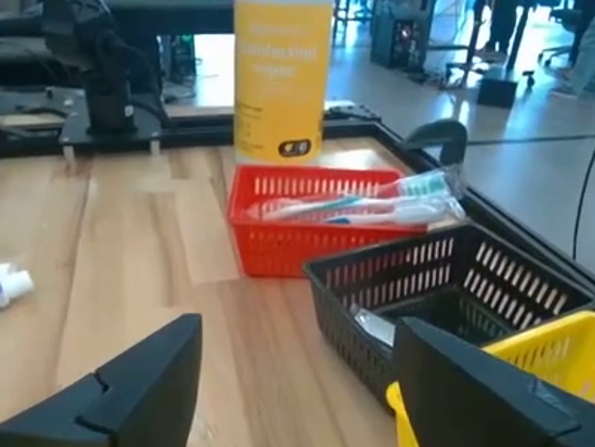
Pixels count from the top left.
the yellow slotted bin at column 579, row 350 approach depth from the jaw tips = 15cm
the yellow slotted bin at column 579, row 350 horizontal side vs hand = right
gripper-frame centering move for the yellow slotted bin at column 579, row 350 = 17cm right, 10cm down
